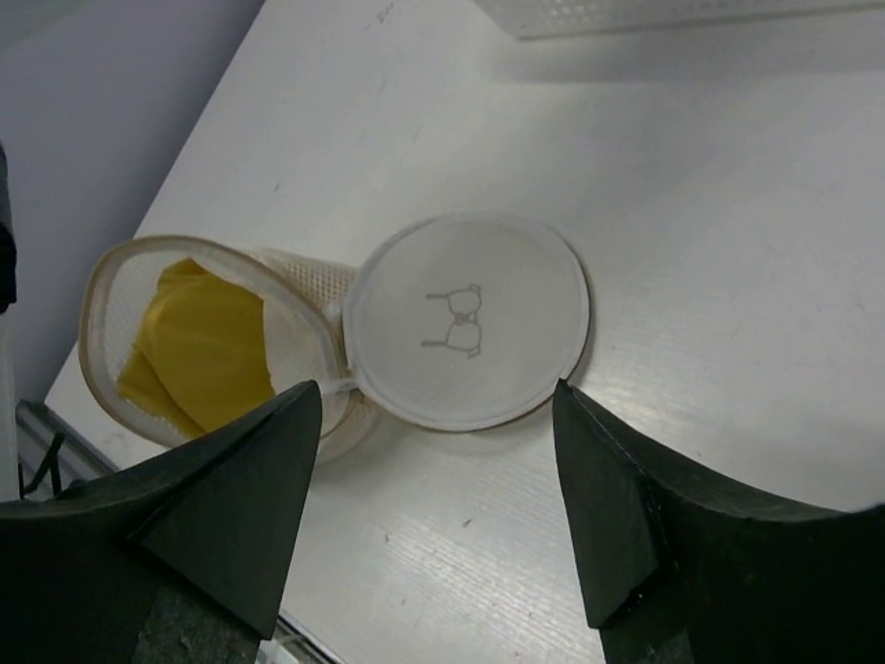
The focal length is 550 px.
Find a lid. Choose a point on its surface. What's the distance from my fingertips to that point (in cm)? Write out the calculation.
Where the fingertips would meet: pixel (434, 397), depth ≈ 14.9 cm
Lid: pixel (468, 307), depth ≈ 36.7 cm
Ahead = object depth − fingertip depth = 36.7 − 14.9 = 21.8 cm
Right of the fingertips ≈ 1.5 cm
Down from the fingertips ≈ -3.3 cm
Straight-line distance = √(ahead² + right² + down²) = √(21.8² + 1.5² + (-3.3)²) = 22.1 cm
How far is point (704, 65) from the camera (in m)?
0.360
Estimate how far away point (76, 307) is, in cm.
65.8
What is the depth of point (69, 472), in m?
0.537
